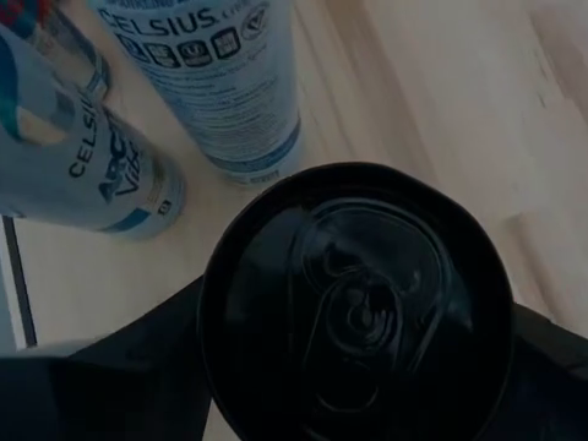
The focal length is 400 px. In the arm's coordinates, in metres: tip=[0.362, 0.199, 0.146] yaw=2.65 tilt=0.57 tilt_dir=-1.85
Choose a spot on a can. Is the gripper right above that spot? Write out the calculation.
Can: at (25, 152)
Where the gripper would land: (340, 293)
Gap right in the picture ~ -0.092 m
Gap up in the picture ~ 0.042 m
Picture right, in the arm's axes = (cos(yaw), sin(yaw)) = (cos(2.65), sin(2.65)) = (-0.882, 0.472)
Picture up, in the arm's axes = (-sin(yaw), cos(yaw)) = (-0.472, -0.882)
Move = gap right * picture right + gap up * picture up = -0.092 * (-0.882, 0.472) + 0.042 * (-0.472, -0.882) = (0.061, -0.080) m
Target = tip + move = (0.362, 0.199) + (0.061, -0.080) = (0.423, 0.119) m
Distance to move = sqrt(0.061**2 + (-0.080)**2) = 0.101 m
Lined up (within 0.02 m)? 0.101 >= 0.02, so no
